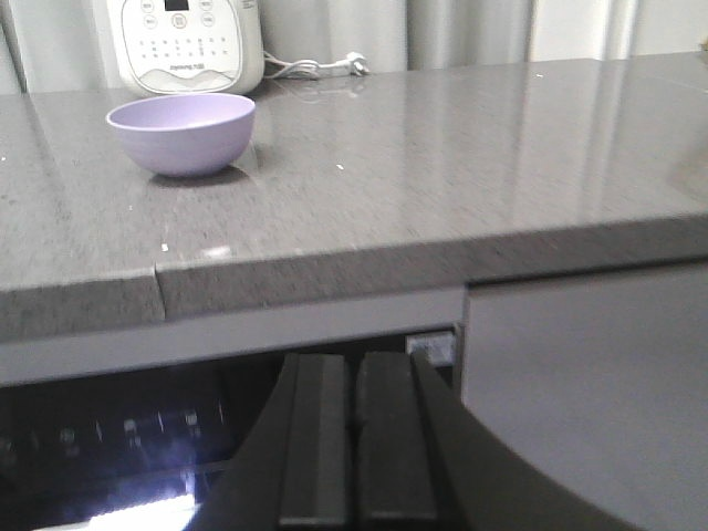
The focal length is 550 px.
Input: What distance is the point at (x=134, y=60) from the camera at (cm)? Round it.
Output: 73 cm.
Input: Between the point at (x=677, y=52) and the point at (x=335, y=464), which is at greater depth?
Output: The point at (x=677, y=52).
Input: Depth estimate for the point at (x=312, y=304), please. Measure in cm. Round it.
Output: 41 cm.
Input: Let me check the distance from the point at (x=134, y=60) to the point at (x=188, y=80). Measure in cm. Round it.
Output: 7 cm.
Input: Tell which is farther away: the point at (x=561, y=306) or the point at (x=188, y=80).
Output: The point at (x=188, y=80).
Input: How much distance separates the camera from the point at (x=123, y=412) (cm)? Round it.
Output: 43 cm.
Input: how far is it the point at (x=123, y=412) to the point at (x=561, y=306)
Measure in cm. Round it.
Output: 36 cm.
